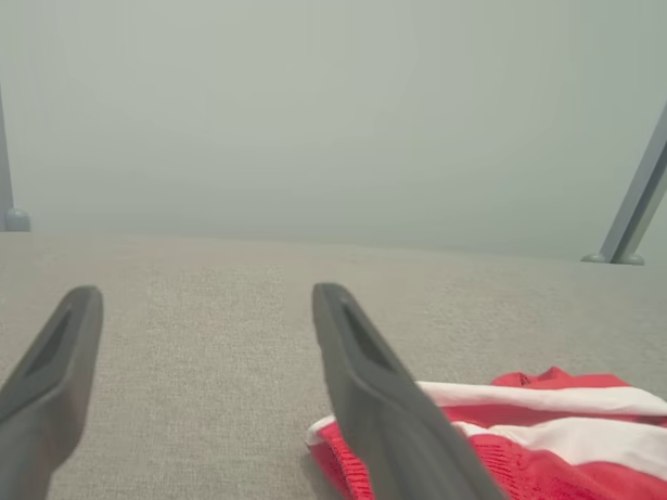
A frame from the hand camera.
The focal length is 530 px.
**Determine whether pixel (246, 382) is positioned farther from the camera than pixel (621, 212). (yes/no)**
No.

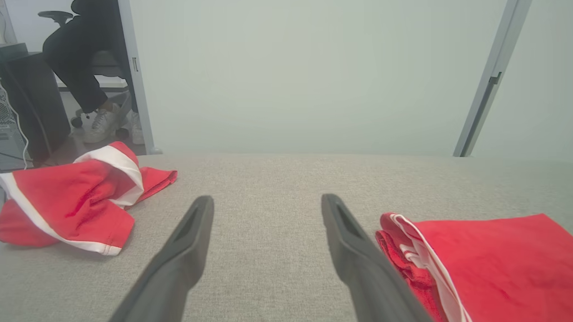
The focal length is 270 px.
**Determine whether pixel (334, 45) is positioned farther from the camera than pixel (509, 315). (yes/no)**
Yes.

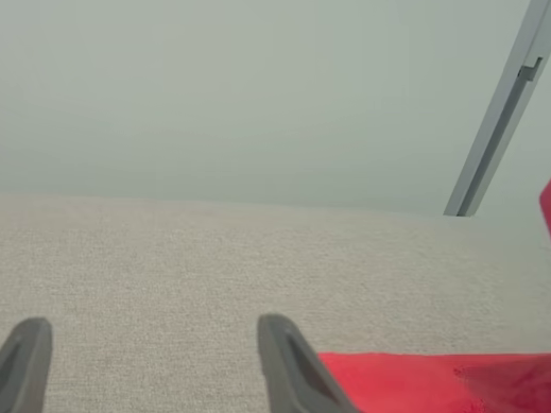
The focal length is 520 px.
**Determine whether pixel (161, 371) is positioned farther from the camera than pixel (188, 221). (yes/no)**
No.

